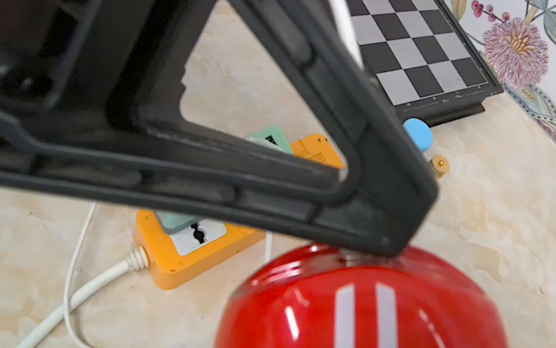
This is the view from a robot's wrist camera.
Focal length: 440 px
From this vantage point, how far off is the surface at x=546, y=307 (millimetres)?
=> 385mm.
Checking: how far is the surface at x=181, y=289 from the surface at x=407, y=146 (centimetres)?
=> 27.8cm.
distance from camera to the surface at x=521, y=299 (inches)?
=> 15.0in.
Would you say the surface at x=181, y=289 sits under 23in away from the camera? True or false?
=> True.
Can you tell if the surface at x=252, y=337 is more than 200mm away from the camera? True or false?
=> False.
